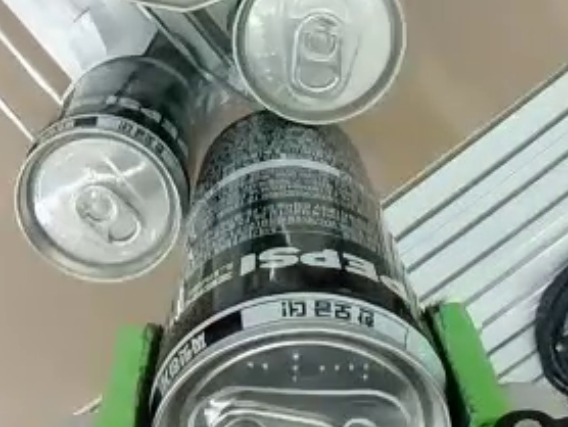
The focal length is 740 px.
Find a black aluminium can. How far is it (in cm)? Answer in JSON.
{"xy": [299, 395], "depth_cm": 12.0}
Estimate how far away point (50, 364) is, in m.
0.417
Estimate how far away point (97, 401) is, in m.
0.428
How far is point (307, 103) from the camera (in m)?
0.222
